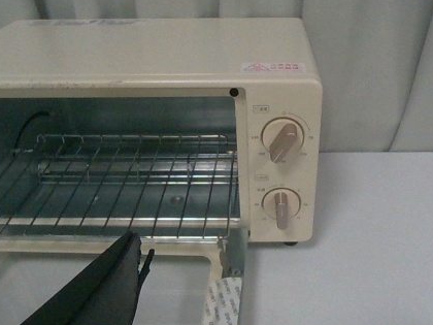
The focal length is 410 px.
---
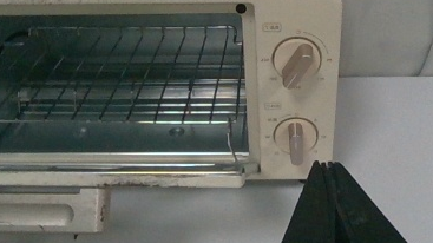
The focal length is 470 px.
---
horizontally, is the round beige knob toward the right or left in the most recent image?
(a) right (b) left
a

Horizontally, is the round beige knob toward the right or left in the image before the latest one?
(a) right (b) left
a

